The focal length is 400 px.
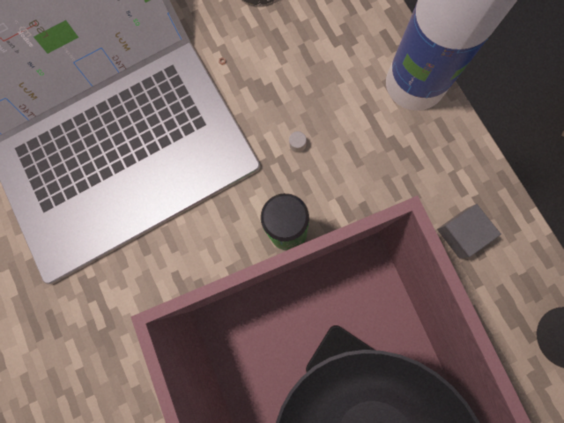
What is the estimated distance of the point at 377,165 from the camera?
568 millimetres

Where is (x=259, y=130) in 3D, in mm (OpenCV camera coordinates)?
(-33, -119, 585)

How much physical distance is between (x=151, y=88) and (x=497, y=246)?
54.3 centimetres

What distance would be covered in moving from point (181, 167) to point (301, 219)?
23.0cm

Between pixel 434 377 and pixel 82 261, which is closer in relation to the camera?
pixel 434 377

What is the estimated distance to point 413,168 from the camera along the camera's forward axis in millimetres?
565

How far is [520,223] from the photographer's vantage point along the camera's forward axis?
0.55 metres

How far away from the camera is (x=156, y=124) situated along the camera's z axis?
0.58 meters

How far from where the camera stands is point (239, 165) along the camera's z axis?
1.853ft

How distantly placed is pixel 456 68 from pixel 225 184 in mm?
329

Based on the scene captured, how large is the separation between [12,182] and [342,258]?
1.593ft

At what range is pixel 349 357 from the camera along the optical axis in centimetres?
38.6

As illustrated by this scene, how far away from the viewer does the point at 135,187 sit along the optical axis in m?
0.57

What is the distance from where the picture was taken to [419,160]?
0.57 meters

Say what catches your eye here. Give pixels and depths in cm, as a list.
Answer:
- block (469, 232): 51.0 cm
- laptop (107, 126): 58.3 cm
- cylinder (297, 141): 55.7 cm
- can (285, 220): 42.4 cm

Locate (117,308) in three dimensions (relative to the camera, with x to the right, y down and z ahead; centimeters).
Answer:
(-22.7, 13.5, 54.9)

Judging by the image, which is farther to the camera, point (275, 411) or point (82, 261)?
point (82, 261)

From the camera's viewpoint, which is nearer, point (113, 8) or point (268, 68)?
point (113, 8)
